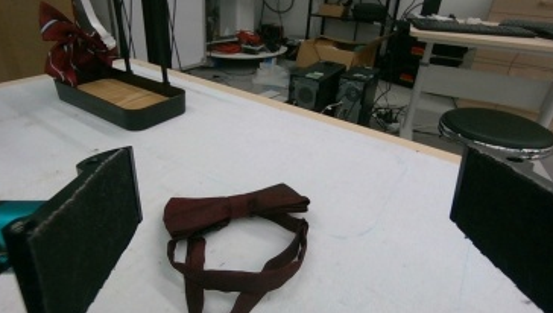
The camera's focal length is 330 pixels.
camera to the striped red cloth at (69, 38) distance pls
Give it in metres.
Approx. 0.47 m.

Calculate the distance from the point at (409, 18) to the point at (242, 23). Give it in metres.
Approx. 1.91 m.

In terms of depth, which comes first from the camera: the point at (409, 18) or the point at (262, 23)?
The point at (409, 18).

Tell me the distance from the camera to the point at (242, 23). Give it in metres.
Approx. 3.05 m.

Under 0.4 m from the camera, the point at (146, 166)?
Yep.

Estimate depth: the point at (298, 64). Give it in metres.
Approx. 2.76 m.

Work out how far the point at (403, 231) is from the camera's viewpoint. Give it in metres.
Approx. 0.29 m.

